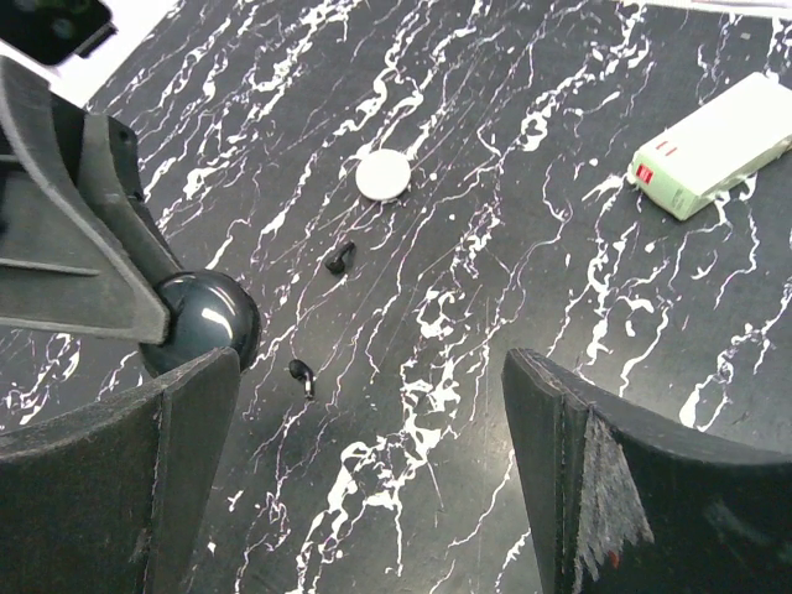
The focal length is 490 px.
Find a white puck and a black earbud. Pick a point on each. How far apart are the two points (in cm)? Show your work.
White puck: at (384, 170), depth ≈ 44.0 cm
Black earbud: at (334, 262), depth ≈ 41.6 cm
Offset in the image plane ≈ 9.5 cm
Depth offset = 44.0 - 41.6 = 2.4 cm
Total distance = √(offset in the image plane² + depth offset²) = √(9.5² + 2.4²) = 9.8 cm
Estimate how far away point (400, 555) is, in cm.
31.7
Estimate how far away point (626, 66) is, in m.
0.44
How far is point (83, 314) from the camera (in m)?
0.18
